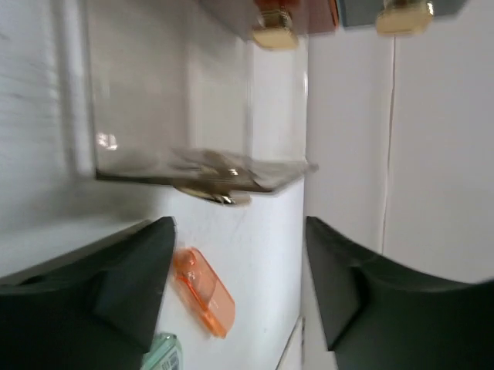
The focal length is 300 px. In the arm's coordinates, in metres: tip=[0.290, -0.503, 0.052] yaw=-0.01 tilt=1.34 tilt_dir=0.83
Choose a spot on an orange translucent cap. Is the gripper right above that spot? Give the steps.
Orange translucent cap: pixel (202, 290)
Where the gripper would land: (171, 218)
Gap right in the picture ≈ 0.015 m
Gap up in the picture ≈ -0.046 m
Picture right, in the arm's axes = (cos(yaw), sin(yaw)) = (cos(-0.01), sin(-0.01)) = (1.000, -0.010)
Picture up, in the arm's axes = (-sin(yaw), cos(yaw)) = (0.010, 1.000)
Move = gap right * picture right + gap up * picture up = 0.015 * (1.000, -0.010) + (-0.046) * (0.010, 1.000) = (0.015, -0.046) m
Target = tip + move = (0.290, -0.503) + (0.015, -0.046) = (0.305, -0.549) m
Length of the move = sqrt(0.015^2 + (-0.046)^2) = 0.048 m
Lined up (within 0.02 m)? 0.048 >= 0.02, so no
